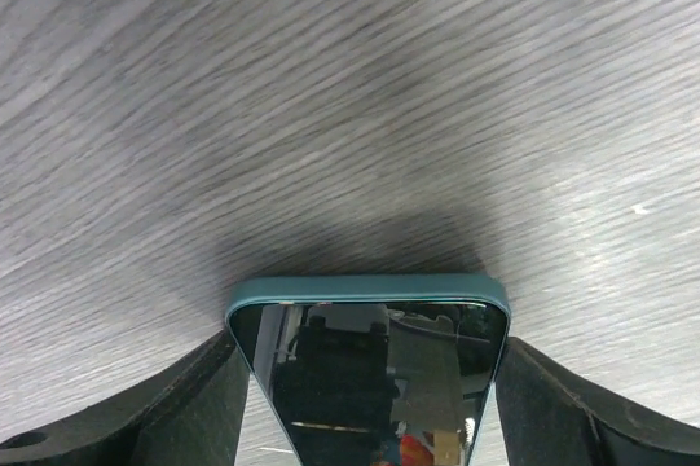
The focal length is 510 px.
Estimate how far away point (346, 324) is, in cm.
12.5
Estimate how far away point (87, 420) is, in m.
0.080
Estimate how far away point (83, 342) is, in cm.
14.8
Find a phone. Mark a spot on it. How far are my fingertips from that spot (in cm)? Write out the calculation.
Where the fingertips would meet: pixel (371, 340), depth: about 14.9 cm
Phone: pixel (368, 392), depth: about 14.5 cm
Ahead = object depth - fingertip depth = 14.5 - 14.9 = -0.4 cm
Right of the fingertips: about -0.1 cm
Down from the fingertips: about 1.4 cm
Total distance = sqrt(ahead^2 + right^2 + down^2) = sqrt((-0.4)^2 + (-0.1)^2 + 1.4^2) = 1.5 cm
